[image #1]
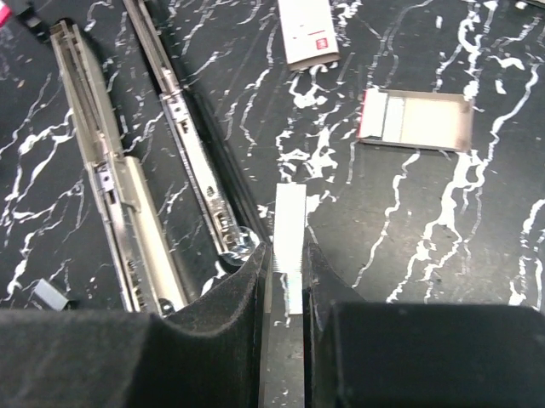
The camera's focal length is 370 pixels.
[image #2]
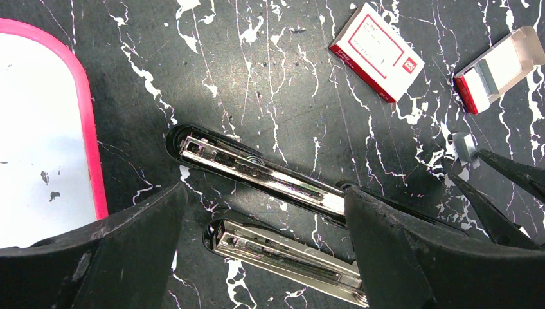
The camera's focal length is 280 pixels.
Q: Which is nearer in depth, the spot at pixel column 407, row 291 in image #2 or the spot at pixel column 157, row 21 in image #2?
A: spot at pixel column 407, row 291 in image #2
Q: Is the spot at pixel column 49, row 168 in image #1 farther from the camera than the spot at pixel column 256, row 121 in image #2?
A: Yes.
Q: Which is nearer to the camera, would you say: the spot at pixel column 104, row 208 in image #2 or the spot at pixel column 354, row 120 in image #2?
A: spot at pixel column 104, row 208 in image #2
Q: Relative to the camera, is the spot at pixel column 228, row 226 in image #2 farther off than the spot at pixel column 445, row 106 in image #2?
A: No.
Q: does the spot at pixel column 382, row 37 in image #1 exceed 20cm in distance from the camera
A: Yes.
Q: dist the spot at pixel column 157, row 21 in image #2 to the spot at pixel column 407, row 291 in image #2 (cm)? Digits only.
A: 20.0
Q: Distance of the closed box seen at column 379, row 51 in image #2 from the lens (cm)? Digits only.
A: 20.8
